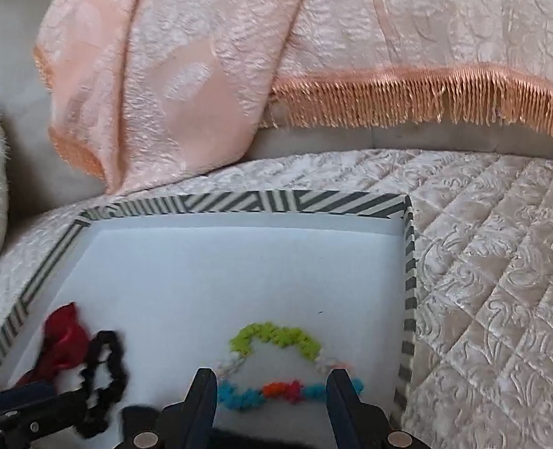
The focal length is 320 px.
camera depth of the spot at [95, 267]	29.0 cm.
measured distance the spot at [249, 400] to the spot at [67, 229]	27.5 cm.
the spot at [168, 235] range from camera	29.0 cm.
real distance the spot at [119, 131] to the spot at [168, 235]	18.6 cm.
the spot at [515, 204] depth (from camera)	22.8 cm.
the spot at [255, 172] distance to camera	35.2 cm.
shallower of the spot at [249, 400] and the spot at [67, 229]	The spot at [249, 400].
